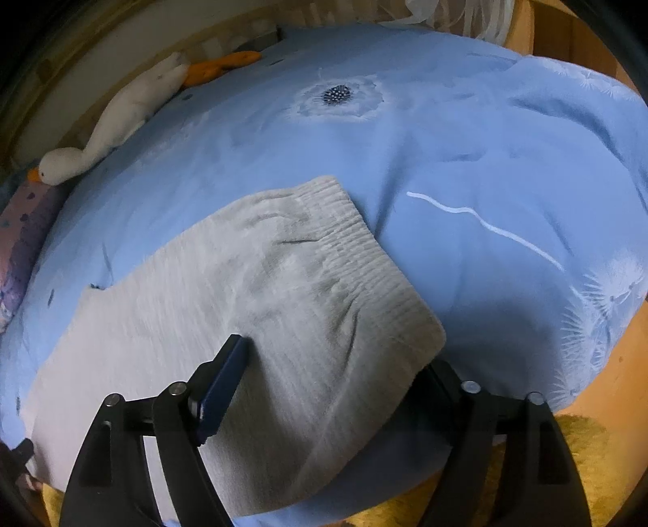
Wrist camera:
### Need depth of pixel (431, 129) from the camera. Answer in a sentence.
Pixel (431, 129) sits 7.3 inches from the camera.

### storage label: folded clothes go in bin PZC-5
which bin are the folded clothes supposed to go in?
The folded clothes go in bin PZC-5.

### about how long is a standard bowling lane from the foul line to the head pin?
60 feet, about 18.3 m

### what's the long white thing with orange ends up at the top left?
a plush goose or duck

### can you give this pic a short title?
robot grippers handling clothes on a bed

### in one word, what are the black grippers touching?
pants

